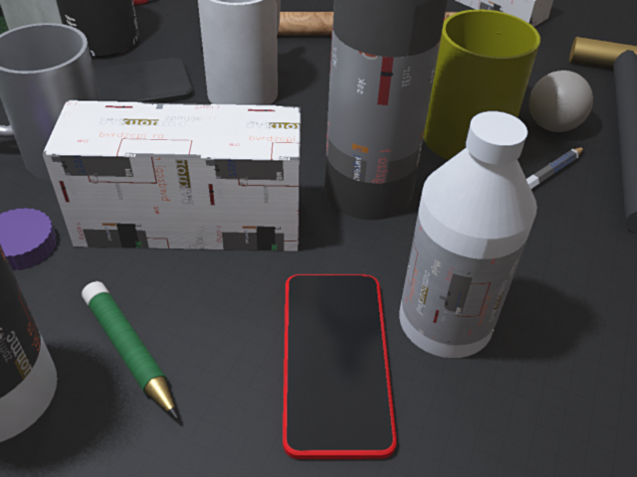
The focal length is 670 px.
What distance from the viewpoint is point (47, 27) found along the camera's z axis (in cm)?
54.6

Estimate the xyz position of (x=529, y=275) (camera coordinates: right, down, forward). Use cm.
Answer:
(16.1, 2.9, 51.2)

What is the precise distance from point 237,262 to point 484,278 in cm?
19.7

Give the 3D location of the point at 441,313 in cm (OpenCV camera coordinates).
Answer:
(7.8, 4.8, 42.7)

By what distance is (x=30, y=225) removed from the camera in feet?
1.676

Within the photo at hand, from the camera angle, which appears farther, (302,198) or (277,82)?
(277,82)

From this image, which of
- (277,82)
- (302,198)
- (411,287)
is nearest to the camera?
(411,287)

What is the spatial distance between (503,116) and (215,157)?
193mm

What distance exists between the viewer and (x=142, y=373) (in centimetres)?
42.3

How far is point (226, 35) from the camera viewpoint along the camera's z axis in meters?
0.589

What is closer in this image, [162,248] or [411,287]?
[411,287]

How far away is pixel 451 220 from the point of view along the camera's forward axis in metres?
0.377

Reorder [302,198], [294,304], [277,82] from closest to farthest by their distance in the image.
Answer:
[294,304] → [302,198] → [277,82]

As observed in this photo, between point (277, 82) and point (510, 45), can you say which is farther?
point (277, 82)

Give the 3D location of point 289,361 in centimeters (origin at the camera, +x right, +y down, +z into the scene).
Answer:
(-1.9, 8.1, 44.2)

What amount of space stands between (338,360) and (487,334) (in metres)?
0.101

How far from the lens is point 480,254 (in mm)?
383

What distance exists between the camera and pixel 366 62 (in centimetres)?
44.8

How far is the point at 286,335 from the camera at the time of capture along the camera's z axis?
457mm

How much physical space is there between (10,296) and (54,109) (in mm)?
211

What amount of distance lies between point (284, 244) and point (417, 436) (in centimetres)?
17.8

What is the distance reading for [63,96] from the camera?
1.699 feet

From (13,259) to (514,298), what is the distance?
0.369m
